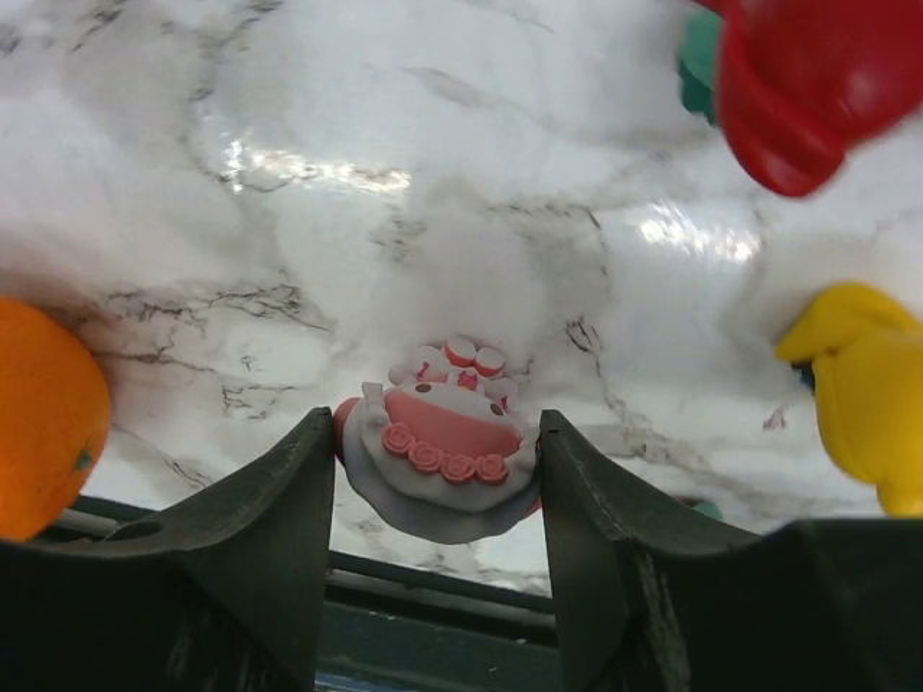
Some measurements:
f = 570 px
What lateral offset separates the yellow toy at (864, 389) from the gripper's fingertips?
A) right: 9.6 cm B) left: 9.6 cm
A) right: 9.6 cm

